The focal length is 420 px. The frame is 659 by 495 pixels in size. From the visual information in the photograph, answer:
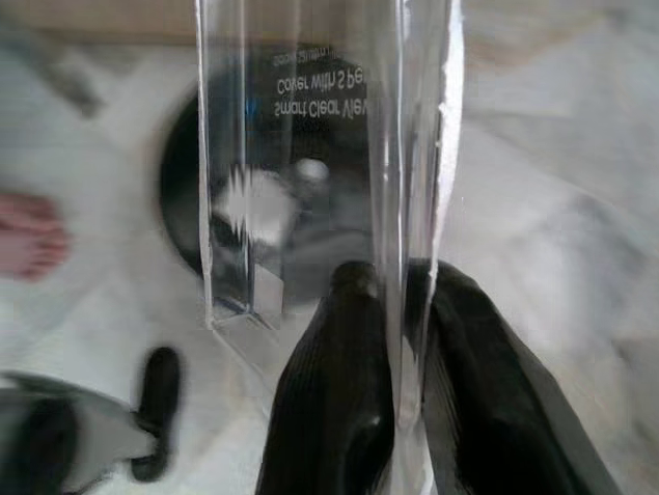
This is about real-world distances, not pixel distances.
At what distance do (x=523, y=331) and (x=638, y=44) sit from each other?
0.61m

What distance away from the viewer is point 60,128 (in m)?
0.81

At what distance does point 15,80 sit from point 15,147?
0.465 feet

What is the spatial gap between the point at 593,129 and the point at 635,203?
0.519ft

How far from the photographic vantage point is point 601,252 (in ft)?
2.49

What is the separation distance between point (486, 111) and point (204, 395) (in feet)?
2.33

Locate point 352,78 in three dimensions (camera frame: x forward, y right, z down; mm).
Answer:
(104, 5, -42)

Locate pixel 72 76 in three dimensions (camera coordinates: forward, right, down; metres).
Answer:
(0.826, -0.511, -0.339)

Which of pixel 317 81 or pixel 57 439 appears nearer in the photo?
pixel 317 81

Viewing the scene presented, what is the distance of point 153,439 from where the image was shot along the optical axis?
51.2 cm

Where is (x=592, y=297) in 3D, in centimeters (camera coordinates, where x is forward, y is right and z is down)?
(74.3, 46.0, 8.8)

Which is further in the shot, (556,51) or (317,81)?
(556,51)

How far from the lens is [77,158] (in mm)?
799

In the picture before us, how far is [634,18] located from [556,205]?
1.366ft

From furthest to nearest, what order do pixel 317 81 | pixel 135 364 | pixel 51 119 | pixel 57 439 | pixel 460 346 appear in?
pixel 51 119 > pixel 135 364 > pixel 57 439 > pixel 317 81 > pixel 460 346

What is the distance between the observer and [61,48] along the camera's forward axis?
2.721 feet

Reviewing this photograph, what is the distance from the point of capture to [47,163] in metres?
0.80

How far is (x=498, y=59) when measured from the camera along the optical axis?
0.82 metres

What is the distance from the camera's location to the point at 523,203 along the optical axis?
77.0 centimetres

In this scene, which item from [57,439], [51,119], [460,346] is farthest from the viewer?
[51,119]

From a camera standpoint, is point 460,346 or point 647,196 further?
point 647,196

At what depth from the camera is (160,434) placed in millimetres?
527

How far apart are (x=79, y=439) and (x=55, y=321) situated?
43.8 cm
